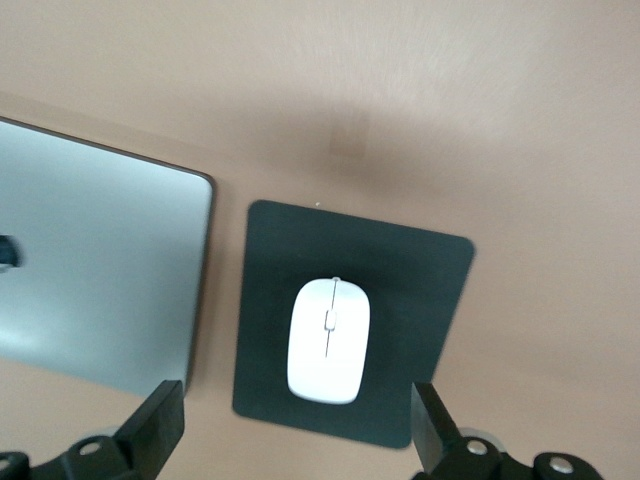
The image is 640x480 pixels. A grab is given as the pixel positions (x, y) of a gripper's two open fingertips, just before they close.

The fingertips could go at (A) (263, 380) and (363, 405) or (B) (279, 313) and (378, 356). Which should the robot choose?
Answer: B

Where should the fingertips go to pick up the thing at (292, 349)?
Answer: [[278, 332], [379, 346]]

